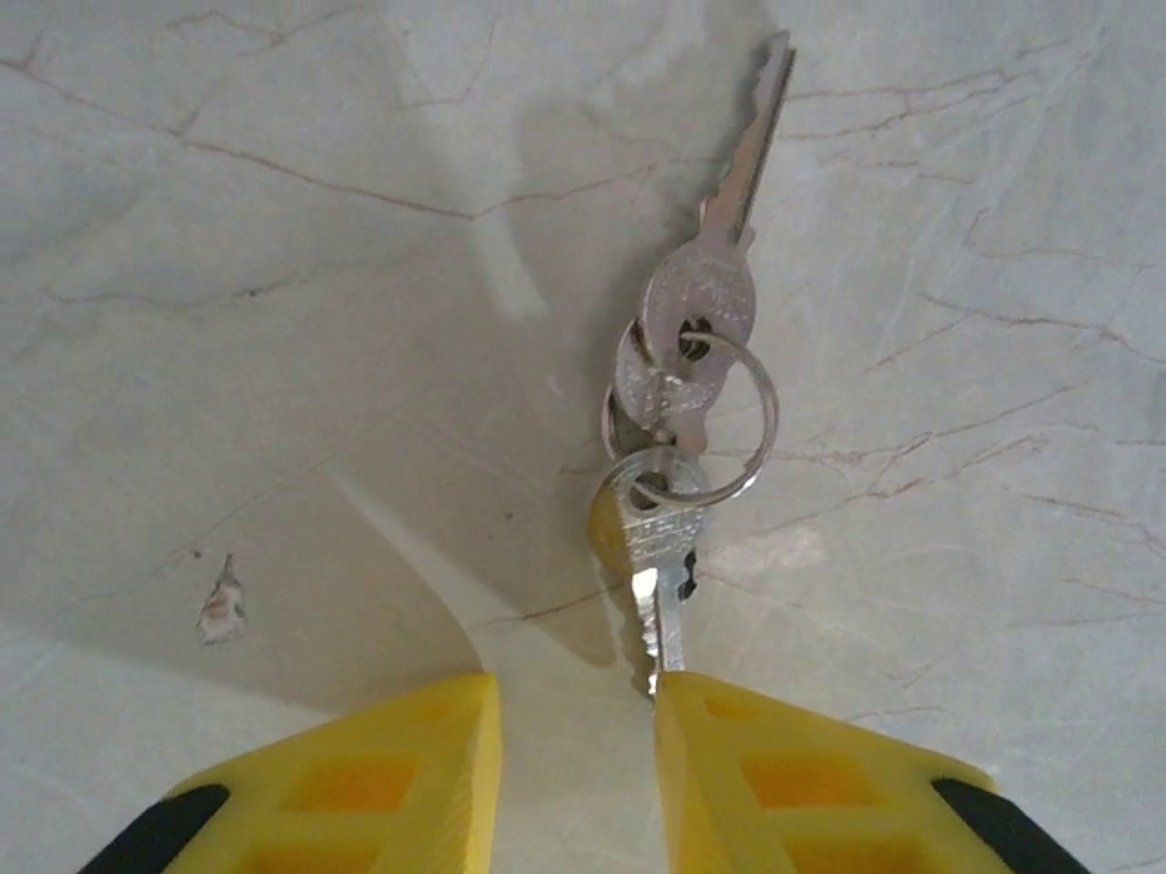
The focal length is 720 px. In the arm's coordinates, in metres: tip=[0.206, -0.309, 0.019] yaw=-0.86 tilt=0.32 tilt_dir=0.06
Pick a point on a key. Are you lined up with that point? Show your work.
Key: at (642, 538)
Going straight down, the gripper lands at: (574, 698)
Offset right in the image ~ 0.008 m
Offset up in the image ~ 0.023 m
Image right, in the arm's axes = (cos(yaw), sin(yaw)) = (cos(-0.86), sin(-0.86)) = (0.652, -0.758)
Image up, in the arm's axes = (-sin(yaw), cos(yaw)) = (0.758, 0.652)
Move = offset right * image right + offset up * image up = 0.008 * (0.652, -0.758) + 0.023 * (0.758, 0.652) = (0.023, 0.009) m
Goal = tip + move = (0.206, -0.309) + (0.023, 0.009) = (0.229, -0.300) m
Distance to move = sqrt(0.023**2 + 0.009**2) = 0.025 m
Lined up (within 0.02 m)? 0.025 >= 0.02, so no
